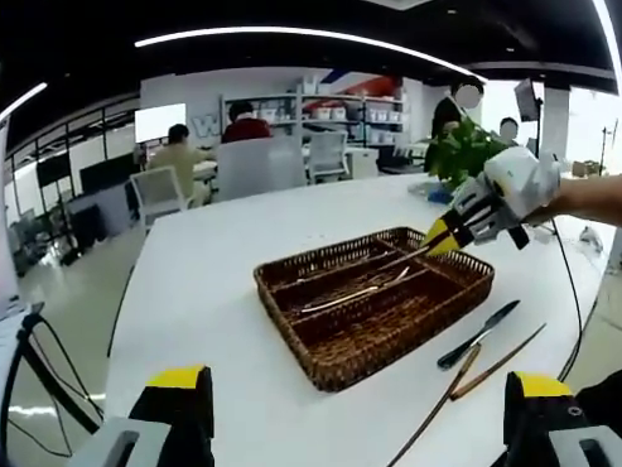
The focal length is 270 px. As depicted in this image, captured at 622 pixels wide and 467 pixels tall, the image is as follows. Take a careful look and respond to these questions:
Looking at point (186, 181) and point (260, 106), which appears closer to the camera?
point (186, 181)

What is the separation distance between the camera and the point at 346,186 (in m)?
1.224

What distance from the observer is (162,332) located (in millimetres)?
376

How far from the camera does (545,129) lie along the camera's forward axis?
3.092m

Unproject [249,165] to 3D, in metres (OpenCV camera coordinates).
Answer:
(-0.310, -0.327, 1.258)

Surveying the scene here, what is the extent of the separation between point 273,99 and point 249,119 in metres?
2.560

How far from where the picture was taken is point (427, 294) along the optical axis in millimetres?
405

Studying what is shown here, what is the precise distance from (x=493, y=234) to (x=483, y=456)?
266mm

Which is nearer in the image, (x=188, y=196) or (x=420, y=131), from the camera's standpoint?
(x=188, y=196)

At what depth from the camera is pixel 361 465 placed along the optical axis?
0.177 meters

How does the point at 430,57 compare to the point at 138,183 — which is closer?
the point at 138,183

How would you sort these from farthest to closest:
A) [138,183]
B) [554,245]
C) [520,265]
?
1. [138,183]
2. [554,245]
3. [520,265]

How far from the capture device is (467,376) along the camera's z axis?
24.8cm

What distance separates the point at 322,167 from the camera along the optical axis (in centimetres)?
285.1

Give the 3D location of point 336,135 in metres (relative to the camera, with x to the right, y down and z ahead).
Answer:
(0.242, -1.050, 2.726)

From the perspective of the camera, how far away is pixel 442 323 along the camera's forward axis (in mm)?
326

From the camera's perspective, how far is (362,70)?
417.3cm

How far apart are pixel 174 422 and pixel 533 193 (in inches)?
12.70

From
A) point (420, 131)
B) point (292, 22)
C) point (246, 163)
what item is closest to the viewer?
point (246, 163)

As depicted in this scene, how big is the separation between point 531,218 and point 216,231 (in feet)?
2.587

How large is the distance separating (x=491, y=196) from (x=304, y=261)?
33.8 cm

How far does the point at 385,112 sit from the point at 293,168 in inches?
163.16

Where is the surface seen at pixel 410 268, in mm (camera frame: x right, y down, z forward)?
(177, 62, 450)
